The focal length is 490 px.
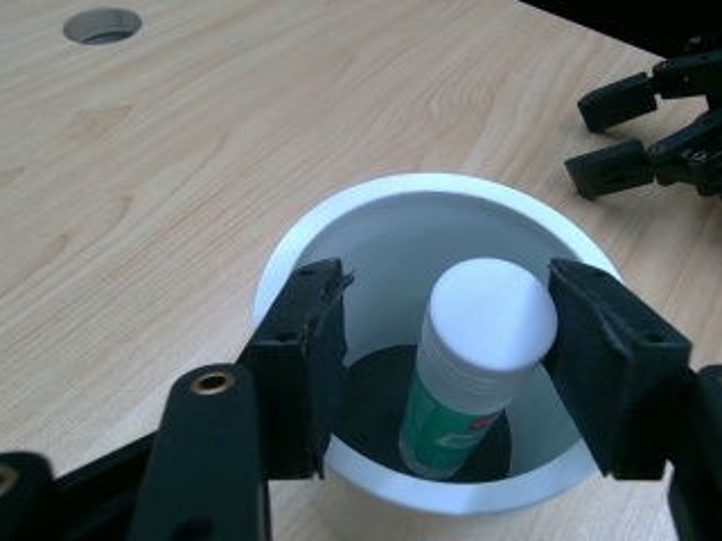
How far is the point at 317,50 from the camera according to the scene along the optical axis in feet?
1.120

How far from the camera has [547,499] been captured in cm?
8.5

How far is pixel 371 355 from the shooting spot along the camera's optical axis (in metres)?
0.192

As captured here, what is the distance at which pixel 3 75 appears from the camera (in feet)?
1.027

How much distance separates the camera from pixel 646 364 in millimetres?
64

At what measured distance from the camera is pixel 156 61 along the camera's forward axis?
32.7cm

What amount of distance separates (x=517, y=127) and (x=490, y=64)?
7.0 centimetres

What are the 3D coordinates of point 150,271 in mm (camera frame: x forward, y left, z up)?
(229, 95, -1)

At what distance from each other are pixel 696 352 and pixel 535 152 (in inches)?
5.53

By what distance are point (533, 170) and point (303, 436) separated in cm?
24.2

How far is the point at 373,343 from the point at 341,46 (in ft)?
0.806

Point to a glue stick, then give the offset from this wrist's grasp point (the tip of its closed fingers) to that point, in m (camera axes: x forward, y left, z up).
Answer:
(472, 364), offset (-0.031, -0.001, -0.008)

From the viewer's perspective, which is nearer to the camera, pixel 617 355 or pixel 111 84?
pixel 617 355

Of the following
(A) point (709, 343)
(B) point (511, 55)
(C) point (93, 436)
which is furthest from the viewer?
(B) point (511, 55)

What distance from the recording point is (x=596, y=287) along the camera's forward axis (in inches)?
3.23

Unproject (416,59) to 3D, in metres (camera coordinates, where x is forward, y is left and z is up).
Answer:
(0.339, -0.039, 0.147)

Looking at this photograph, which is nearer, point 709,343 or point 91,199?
point 709,343

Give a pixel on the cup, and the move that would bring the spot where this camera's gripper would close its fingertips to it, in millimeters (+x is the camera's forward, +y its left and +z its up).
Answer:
[416,190], offset (17, 3, 29)

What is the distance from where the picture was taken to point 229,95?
0.308m
